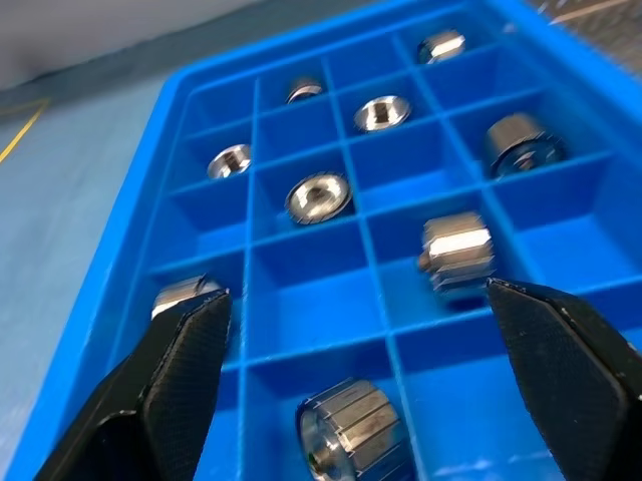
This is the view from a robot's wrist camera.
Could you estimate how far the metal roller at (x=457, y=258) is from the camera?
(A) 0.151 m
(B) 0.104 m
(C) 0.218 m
(A)
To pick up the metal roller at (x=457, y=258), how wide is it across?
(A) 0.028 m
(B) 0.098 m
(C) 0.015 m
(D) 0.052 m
(A)
